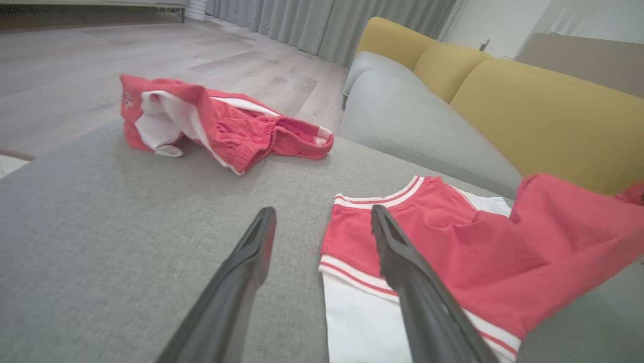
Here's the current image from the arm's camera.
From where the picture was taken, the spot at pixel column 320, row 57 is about 3406 mm away.
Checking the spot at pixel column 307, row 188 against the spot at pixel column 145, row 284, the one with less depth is the spot at pixel column 145, row 284.
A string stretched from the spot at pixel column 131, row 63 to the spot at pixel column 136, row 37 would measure 569 mm.
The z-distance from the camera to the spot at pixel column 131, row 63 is 1305 mm.
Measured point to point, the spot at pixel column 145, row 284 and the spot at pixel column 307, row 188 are 172 mm apart.
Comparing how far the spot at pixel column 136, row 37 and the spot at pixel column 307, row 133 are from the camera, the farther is the spot at pixel column 136, row 37.
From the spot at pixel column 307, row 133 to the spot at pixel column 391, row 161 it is 168 mm.
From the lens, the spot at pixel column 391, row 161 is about 428 mm away.
